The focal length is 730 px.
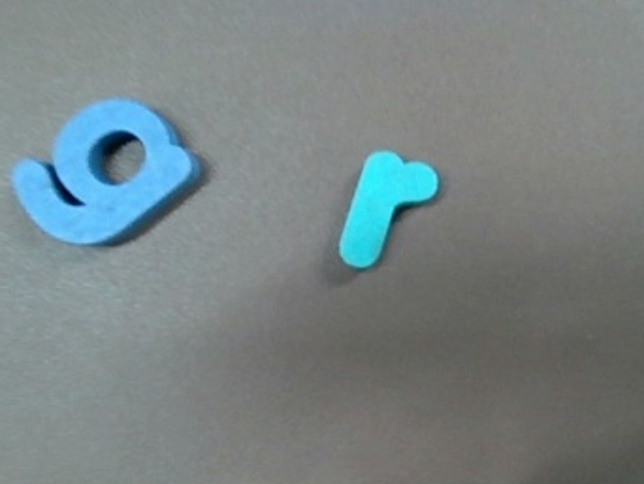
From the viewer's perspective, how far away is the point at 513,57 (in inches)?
6.56

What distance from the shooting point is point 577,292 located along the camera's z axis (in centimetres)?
16.3

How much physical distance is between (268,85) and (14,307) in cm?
7.3

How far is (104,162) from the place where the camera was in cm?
16.5

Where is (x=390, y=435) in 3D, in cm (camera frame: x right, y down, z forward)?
(1.6, 4.4, 16.2)

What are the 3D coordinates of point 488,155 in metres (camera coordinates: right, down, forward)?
(0.038, -0.020, 0.165)

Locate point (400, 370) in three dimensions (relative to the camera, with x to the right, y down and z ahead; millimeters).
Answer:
(18, 29, 163)

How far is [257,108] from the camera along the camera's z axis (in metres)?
0.168

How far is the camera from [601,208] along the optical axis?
0.538 ft

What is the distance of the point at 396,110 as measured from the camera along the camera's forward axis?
16.7 centimetres

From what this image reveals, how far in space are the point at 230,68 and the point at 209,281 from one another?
4.7cm

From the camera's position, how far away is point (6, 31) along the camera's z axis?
17.0 centimetres

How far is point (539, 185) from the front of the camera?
0.165 metres

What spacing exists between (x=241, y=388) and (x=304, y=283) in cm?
2.7

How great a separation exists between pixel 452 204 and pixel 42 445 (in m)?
0.105

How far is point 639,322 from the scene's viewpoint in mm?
162

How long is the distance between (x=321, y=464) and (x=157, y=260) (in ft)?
0.190

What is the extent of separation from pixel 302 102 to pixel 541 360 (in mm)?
80
